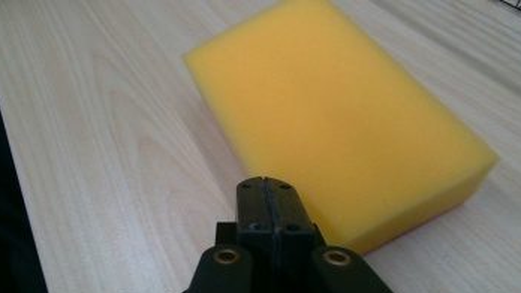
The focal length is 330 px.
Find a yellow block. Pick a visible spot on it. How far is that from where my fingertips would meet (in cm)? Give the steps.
Where the fingertips would meet: pixel (255, 198), depth ≈ 11.2 cm
Yellow block: pixel (337, 127), depth ≈ 11.6 cm
Forward = object depth - fingertip depth = 11.6 - 11.2 = 0.4 cm
Right of the fingertips ≈ 3.0 cm
Down from the fingertips ≈ -2.5 cm
Distance = √(forward² + right² + down²) = √(0.4² + 3.0² + (-2.5)²) = 3.9 cm
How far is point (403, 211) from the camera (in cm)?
10.0
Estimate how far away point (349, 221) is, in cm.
9.4
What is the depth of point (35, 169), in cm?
17.9
